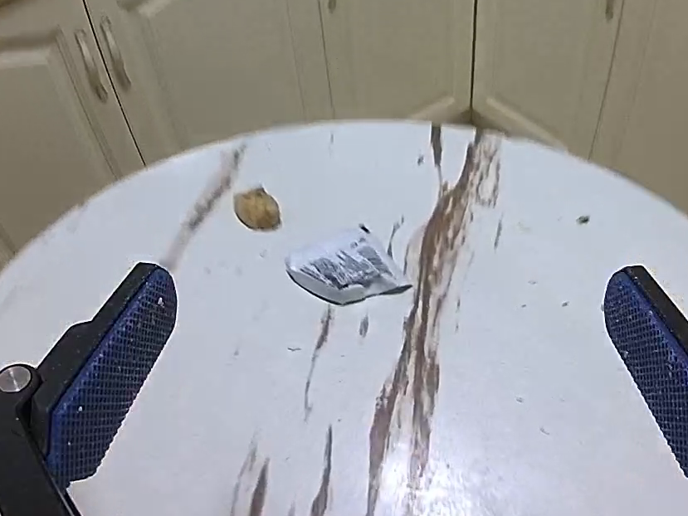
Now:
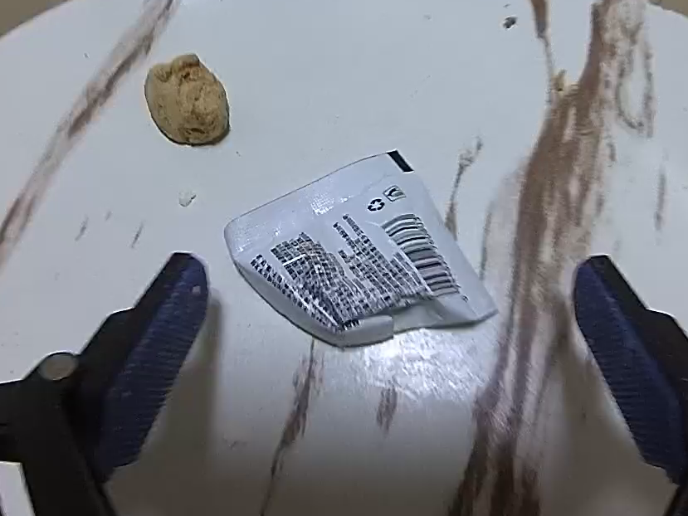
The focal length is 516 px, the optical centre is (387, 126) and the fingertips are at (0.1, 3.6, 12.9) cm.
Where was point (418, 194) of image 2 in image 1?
[373, 240]
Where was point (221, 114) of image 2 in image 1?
[277, 213]
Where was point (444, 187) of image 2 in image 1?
[386, 238]
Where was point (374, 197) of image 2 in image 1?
[353, 242]
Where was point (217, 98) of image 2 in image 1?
[274, 206]
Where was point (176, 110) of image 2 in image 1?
[255, 211]
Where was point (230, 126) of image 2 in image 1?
[280, 220]
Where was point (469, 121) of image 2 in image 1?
[396, 208]
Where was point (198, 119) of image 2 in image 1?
[268, 215]
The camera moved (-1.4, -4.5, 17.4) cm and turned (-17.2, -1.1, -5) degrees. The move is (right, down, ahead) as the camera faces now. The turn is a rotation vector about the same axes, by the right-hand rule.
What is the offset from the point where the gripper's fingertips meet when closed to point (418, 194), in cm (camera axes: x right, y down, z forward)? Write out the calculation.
Match in image 1: (373, 240)
Lens distortion: small
With the camera's turn undone = (373, 240) rotated by (17.2, 1.1, 5) degrees = (380, 82)
Disparity in y = 82 − 194 = -112 px
Pixels from centre = 82 − 126 = -44 px
Depth = (focal length × move down − pixels from centre × move ahead) ÷ disparity = (516 × (-4.5) − (-44) × 17.4) ÷ (-112) = (-2322 − (-765.6)) ÷ (-112) = -1556.4 ÷ (-112) = 13.9 cm
Right of the camera = (x − centre x) × depth ÷ focal length = (418 − 387) × 13.9 ÷ 516 = 0.8 cm
Down from the camera = (y − centre y) × depth ÷ focal length = (194 − 126) × 13.9 ÷ 516 = 1.8 cm
Offset = (right, down, depth) − fingertips = (0.8, 1.8, 13.9) − (0.1, 3.6, 12.9) = (0.7, -1.8, 1.0) cm
Would the fingertips close on that exact spot? maybe
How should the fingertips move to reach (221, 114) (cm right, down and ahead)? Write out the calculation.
Match in image 1: (277, 213)
Lens distortion: small
With the camera's turn undone = (277, 213) rotated by (17.2, 1.1, 5) degrees = (287, 48)
Disparity in x = 287 − 221 = 66 px
Pixels from centre = 287 − 387 = -100 px
Depth = (focal length × move right − pixels from centre × move ahead) ÷ disparity = (516 × (-1.4) − (-100) × 17.4) ÷ 66 = (-722.4 − (-1740)) ÷ 66 = 1017.6 ÷ 66 = 15.4 cm
Right of the camera ≈ -5.2 cm
Down from the camera ≈ -0.4 cm
Offset = (right, down, depth) − fingertips = (-5.2, -0.4, 15.4) − (0.1, 3.6, 12.9) = (-5.3, -4.0, 2.5) cm
Would the fingertips close on that exact spot? no
